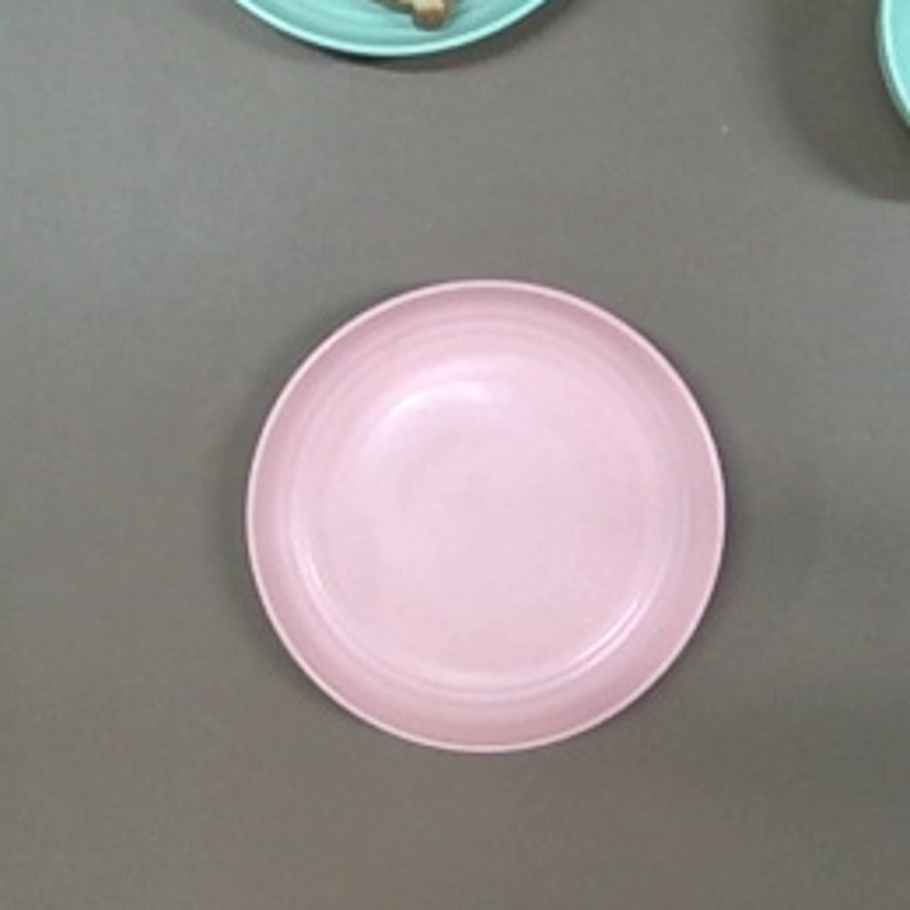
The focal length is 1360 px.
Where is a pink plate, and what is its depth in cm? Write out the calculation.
Position in the image: (488, 484)
Endpoints: (250, 516), (722, 516)
Size in pixels = 722 − 250 = 472 px
Actual size ≈ 20.0 cm
Depth = focal length × actual size ÷ size in pixels = 1360 × 20.0 ÷ 472 = 57.6 cm
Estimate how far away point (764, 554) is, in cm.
58.9
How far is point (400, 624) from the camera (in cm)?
59.6
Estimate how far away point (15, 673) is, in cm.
61.1
